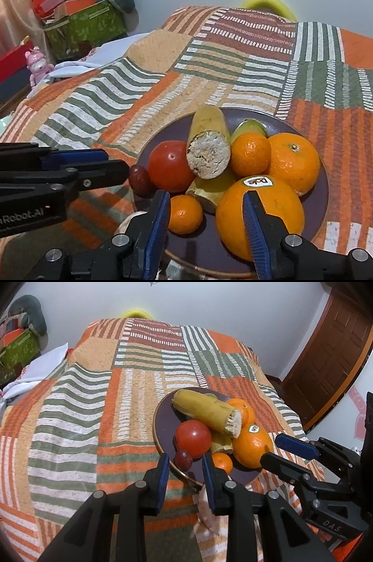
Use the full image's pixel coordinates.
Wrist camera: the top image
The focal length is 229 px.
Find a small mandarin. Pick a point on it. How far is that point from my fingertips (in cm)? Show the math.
Where the fingertips would meet: at (206, 205), depth ≈ 12.9 cm
Small mandarin: at (186, 214), depth ≈ 17.2 cm
Ahead = object depth - fingertip depth = 17.2 - 12.9 = 4.3 cm
Right of the fingertips ≈ -1.6 cm
Down from the fingertips ≈ 2.0 cm
Distance = √(ahead² + right² + down²) = √(4.3² + (-1.6)² + 2.0²) = 5.0 cm
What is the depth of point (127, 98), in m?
0.34
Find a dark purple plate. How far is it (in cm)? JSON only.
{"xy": [204, 252], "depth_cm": 16.9}
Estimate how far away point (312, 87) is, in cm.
31.9
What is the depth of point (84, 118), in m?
0.30
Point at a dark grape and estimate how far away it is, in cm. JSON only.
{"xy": [139, 180], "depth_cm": 19.2}
